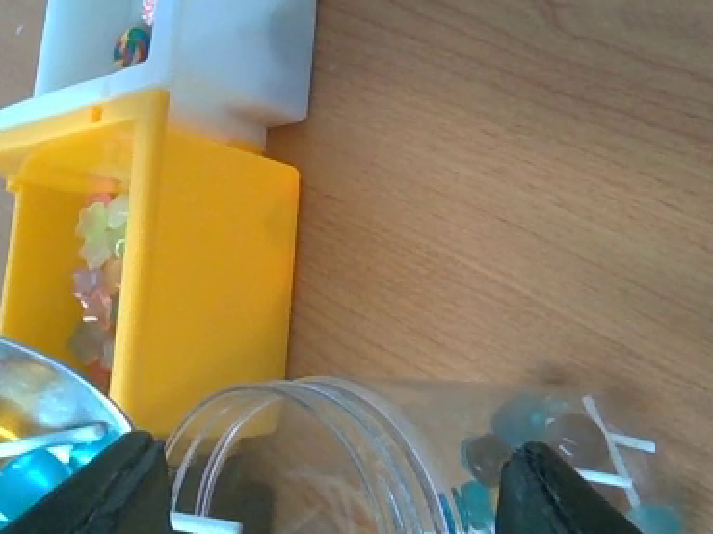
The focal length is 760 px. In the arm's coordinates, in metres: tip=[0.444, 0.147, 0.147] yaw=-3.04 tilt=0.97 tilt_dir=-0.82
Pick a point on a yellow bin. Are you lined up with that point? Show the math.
Yellow bin: pixel (205, 305)
Where the gripper would land, going straight down: (688, 451)
Offset right in the image ≈ -0.134 m
Offset up in the image ≈ 0.043 m
Image right, in the arm's axes = (cos(yaw), sin(yaw)) = (cos(-3.04), sin(-3.04)) = (-0.995, -0.101)
Image up, in the arm's axes = (-sin(yaw), cos(yaw)) = (0.101, -0.995)
Move = offset right × image right + offset up × image up = -0.134 × (-0.995, -0.101) + 0.043 × (0.101, -0.995) = (0.138, -0.029) m
New position = tip + move = (0.444, 0.147) + (0.138, -0.029) = (0.582, 0.118) m
Distance to move = √(0.138² + (-0.029)²) = 0.141 m
Lined up (within 0.02 m)? 0.141 ≥ 0.02, so no
